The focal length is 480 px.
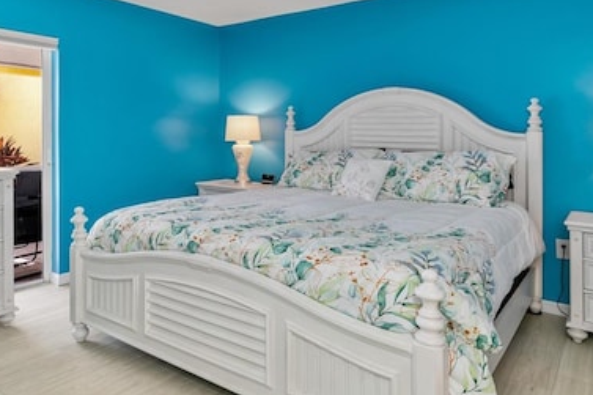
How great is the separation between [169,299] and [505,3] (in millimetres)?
3088

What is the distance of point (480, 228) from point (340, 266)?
0.98 m

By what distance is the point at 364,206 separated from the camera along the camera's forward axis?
3067 mm

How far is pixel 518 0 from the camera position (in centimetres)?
343

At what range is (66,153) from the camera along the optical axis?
12.1 ft

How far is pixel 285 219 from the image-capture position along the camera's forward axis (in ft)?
8.43

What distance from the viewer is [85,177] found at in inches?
152

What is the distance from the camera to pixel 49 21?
3.44 meters

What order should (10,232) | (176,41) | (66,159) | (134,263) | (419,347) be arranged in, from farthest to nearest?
(176,41) → (66,159) → (10,232) → (134,263) → (419,347)

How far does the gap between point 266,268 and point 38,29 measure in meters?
2.76

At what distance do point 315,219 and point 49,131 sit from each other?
2.42m

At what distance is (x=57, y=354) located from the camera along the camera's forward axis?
105 inches

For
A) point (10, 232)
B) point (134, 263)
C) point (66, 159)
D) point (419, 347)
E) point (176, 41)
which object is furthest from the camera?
point (176, 41)

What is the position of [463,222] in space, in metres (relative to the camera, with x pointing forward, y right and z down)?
(2.59, 0.86, 0.12)

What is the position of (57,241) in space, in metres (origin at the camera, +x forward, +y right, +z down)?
(3.77, -1.95, 0.35)

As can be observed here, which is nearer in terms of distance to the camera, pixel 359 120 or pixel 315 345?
pixel 315 345

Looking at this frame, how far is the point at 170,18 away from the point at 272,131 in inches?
59.2

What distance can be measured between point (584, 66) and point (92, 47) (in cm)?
367

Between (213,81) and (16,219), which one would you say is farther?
(213,81)

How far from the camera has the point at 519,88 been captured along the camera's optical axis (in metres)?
3.52

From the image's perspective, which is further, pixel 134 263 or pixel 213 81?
pixel 213 81

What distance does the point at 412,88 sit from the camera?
392 centimetres

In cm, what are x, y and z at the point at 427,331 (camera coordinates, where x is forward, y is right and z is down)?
(165, 42, 43)
